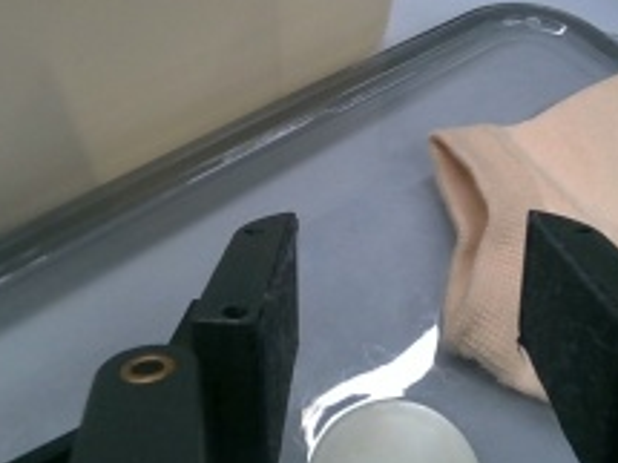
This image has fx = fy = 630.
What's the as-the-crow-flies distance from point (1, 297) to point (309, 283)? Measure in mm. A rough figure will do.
74 mm
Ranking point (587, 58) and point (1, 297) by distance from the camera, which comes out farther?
Point (587, 58)
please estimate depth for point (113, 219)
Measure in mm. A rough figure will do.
166 mm
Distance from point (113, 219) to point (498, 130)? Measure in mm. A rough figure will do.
104 mm
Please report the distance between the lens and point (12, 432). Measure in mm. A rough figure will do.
135 mm
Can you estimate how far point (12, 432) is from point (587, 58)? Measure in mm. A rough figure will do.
195 mm
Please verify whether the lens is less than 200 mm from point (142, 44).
Yes
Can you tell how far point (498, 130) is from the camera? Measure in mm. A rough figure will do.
165 mm
